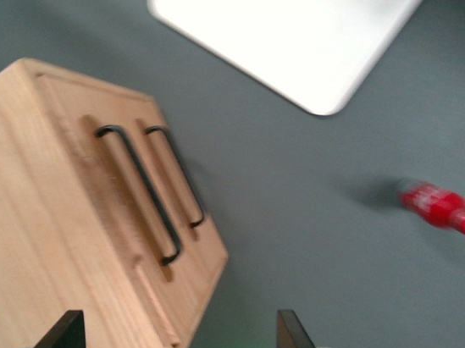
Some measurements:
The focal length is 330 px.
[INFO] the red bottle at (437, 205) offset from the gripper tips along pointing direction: 29 centimeters
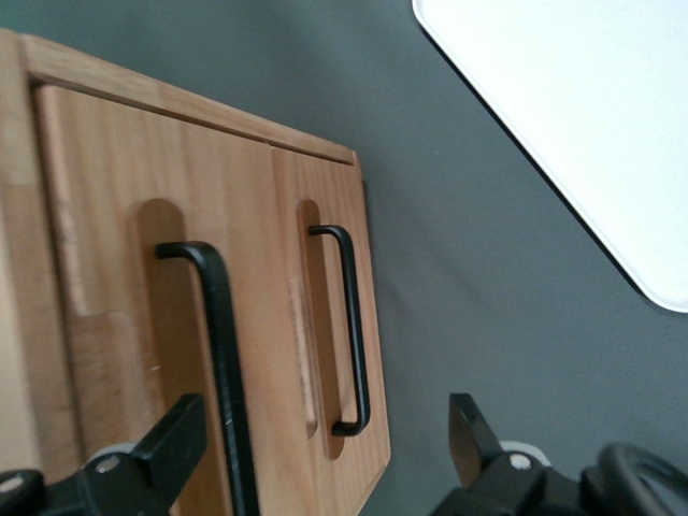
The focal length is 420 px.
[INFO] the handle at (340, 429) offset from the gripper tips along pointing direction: 17 centimeters
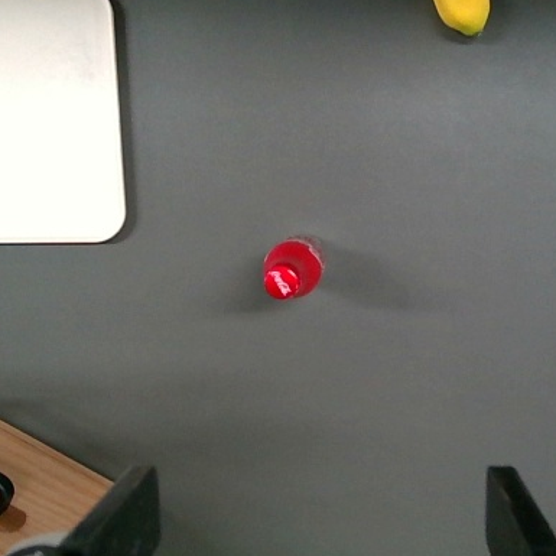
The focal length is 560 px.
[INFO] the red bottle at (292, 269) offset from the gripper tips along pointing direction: 30 centimeters
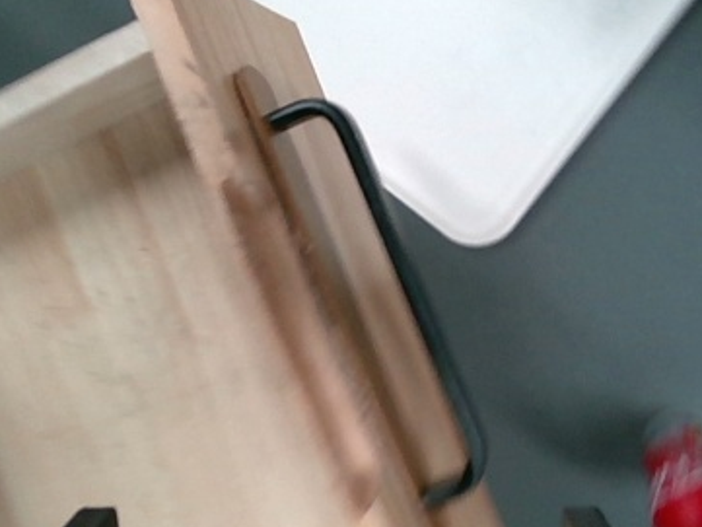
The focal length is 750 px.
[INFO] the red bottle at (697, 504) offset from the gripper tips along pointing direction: 25 centimeters
